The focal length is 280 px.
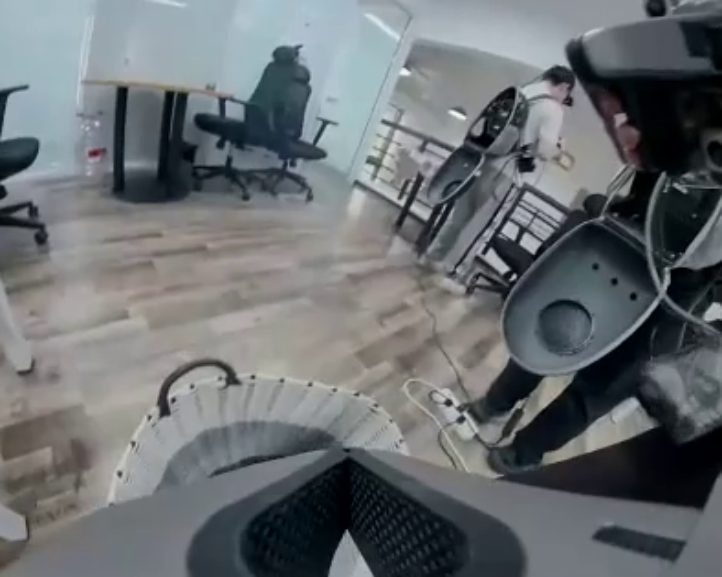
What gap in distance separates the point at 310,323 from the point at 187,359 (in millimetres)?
536

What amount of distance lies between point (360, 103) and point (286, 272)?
2.81 metres

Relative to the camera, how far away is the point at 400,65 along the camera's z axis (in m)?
3.04

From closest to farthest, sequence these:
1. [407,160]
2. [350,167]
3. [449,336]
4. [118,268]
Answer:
[118,268]
[449,336]
[407,160]
[350,167]

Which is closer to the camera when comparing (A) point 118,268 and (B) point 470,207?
(A) point 118,268

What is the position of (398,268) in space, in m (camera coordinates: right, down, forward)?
(0.279, -0.151, 2.053)

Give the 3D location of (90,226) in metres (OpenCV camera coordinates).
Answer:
(-1.460, -0.380, 1.127)

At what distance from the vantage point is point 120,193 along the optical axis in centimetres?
151.1

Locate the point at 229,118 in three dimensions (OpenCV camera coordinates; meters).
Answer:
(-1.097, -1.493, 2.072)

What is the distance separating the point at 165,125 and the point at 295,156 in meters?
1.11

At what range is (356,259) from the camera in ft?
6.27

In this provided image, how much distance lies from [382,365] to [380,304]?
461mm

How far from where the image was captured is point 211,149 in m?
2.12

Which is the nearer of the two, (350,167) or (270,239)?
(270,239)

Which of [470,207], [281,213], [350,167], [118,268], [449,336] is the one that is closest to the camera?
[118,268]

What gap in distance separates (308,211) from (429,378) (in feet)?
5.72

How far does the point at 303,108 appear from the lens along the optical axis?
98.22 inches

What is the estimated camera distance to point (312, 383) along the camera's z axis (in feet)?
1.43

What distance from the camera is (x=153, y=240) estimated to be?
124.1 centimetres

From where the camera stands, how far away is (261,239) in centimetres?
165.7

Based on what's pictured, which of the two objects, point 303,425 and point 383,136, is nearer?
point 303,425

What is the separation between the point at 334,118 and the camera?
308.1cm

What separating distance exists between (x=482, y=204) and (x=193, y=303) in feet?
5.76
